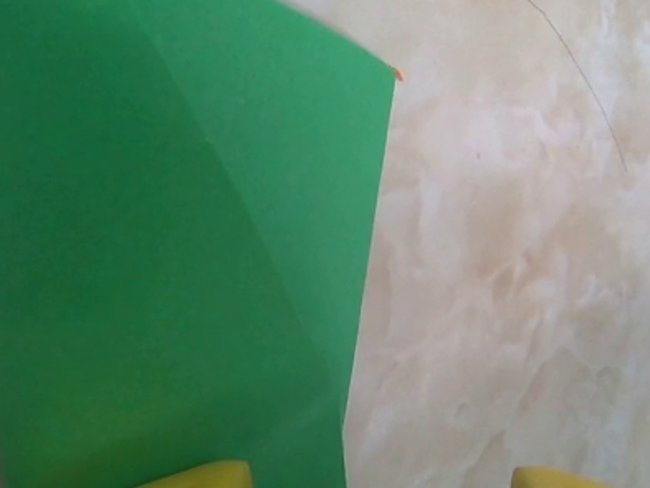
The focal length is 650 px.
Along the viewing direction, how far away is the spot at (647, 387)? 8.7 inches
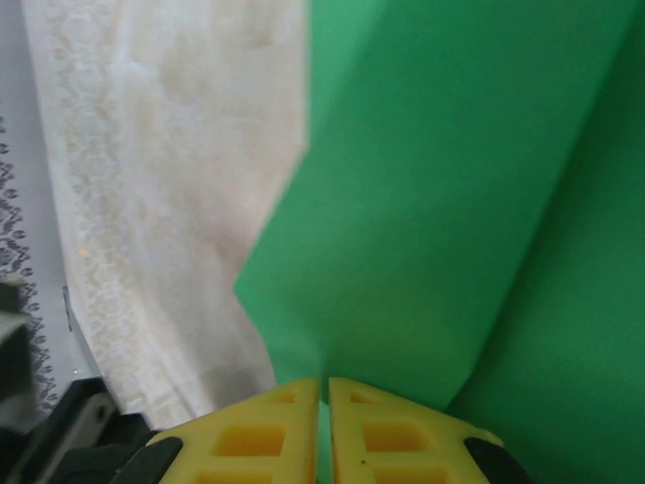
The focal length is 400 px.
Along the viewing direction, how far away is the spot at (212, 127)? 5.5 inches
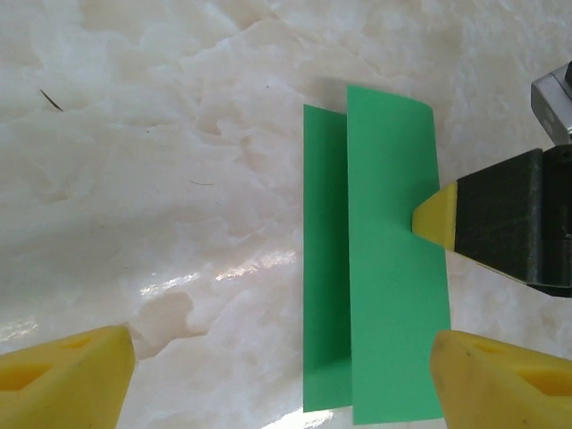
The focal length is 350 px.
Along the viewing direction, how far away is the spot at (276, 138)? 8.6 inches
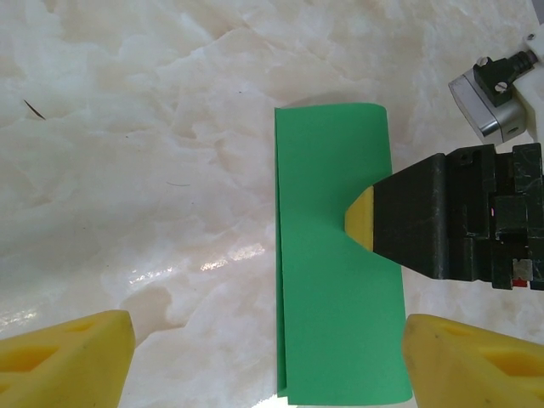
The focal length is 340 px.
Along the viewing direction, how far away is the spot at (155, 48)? 8.0 inches
